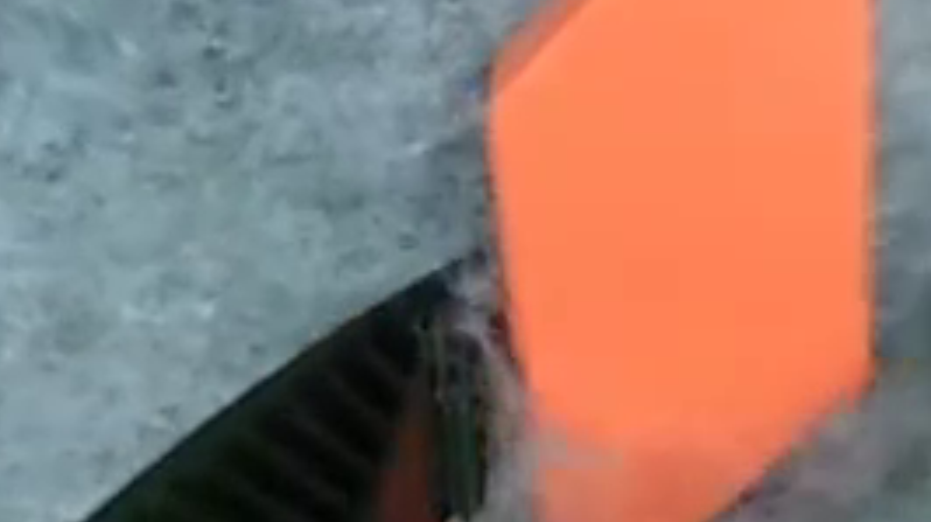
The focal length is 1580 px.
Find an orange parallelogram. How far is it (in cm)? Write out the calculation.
Location: (680, 110)
Opposite edges: (490, 160), (872, 164)
Size in pixels = sqrt((872 - 490)**2 + (164 - 160)**2) = 382 px
True size ~ 2.6 cm
Distance = focal length * true size / size in pixels = 1580 * 2.6 / 382 = 10.8 cm
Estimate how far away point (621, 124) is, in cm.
10.5
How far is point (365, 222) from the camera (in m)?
0.116
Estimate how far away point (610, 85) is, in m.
0.103
